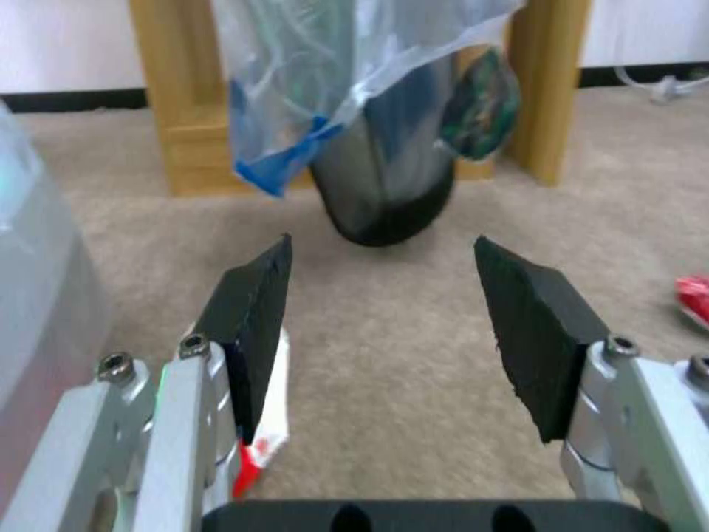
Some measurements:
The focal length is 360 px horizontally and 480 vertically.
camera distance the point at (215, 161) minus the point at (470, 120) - 28 cm
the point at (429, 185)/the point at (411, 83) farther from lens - The point at (429, 185)
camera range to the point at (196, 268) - 49 cm
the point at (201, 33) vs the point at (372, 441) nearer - The point at (372, 441)
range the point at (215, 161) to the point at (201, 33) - 24 cm
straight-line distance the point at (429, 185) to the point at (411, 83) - 10 cm
